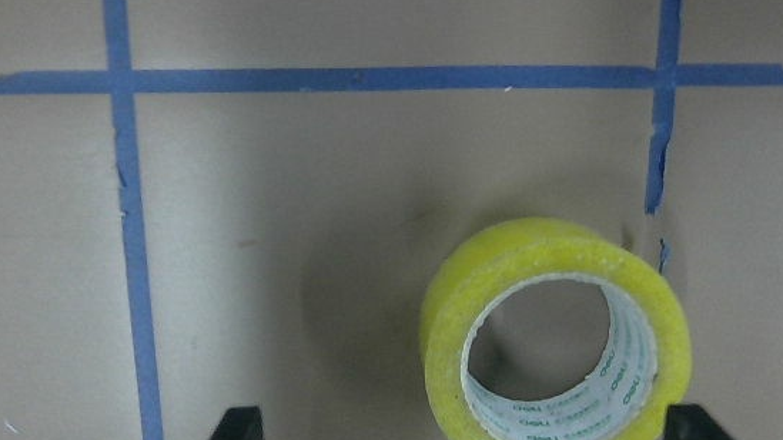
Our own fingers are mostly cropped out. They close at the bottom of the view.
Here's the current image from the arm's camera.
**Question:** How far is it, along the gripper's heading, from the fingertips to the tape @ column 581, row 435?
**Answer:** Close to 5.3in.

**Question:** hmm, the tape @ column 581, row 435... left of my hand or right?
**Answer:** The answer is right.

